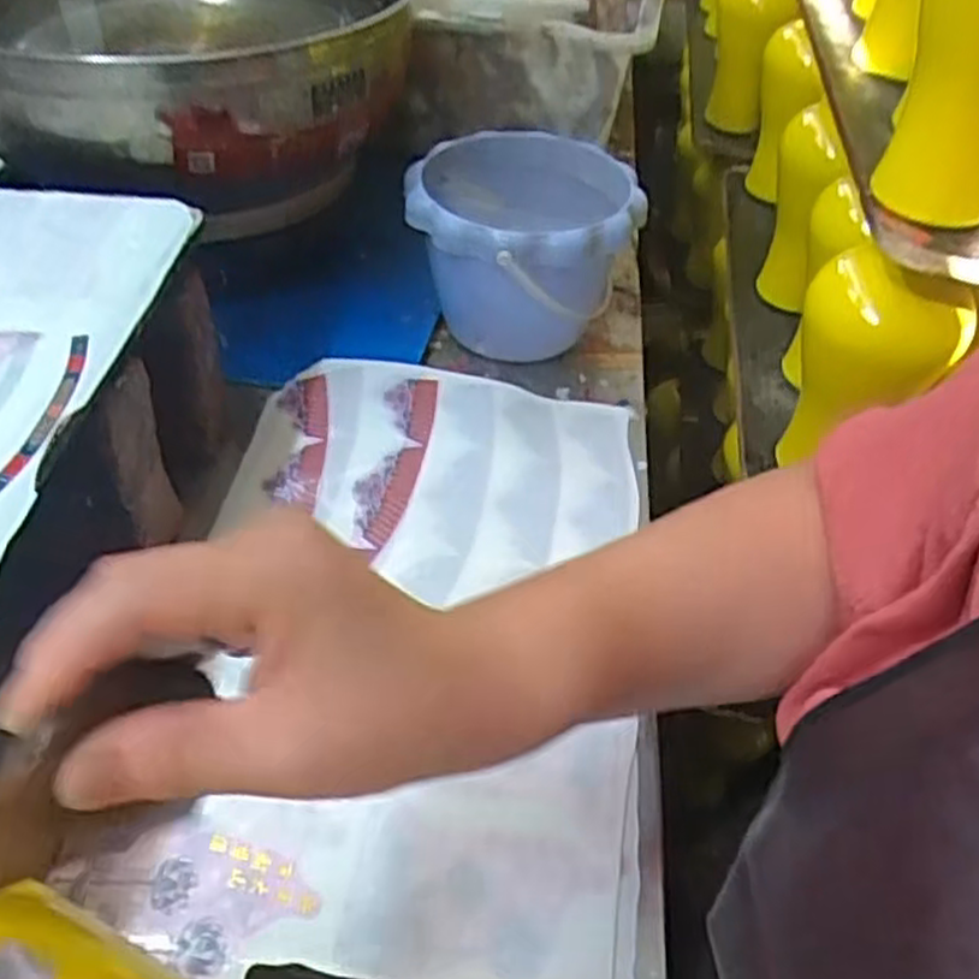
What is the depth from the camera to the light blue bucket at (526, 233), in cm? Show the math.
Opposite edges: (405, 216), (647, 216)
True size parallel to the image plane ≈ 17.7 cm
Size in pixels = 647 − 405 = 242 px
Focal length ≈ 920 px
Distance from the camera = focal length × true size ÷ size in pixels = 920 × 17.7 ÷ 242 = 67.3 cm
